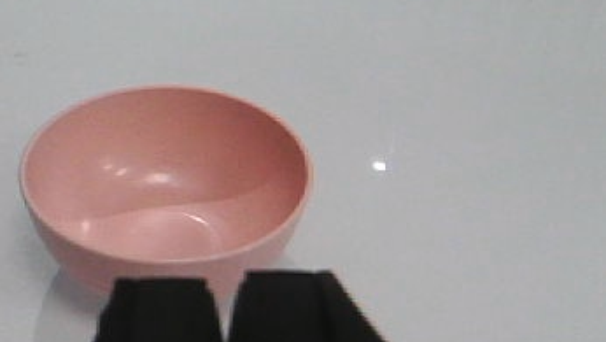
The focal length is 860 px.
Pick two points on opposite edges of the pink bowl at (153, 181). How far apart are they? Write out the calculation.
Actual span ≈ 12.9 cm
Opposite edges: (21, 183), (304, 195)
Apparent span = sqrt((304 - 21)^2 + (195 - 183)^2) = 283 px
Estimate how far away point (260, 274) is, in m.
0.114
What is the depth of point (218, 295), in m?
0.367
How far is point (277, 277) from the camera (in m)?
0.113
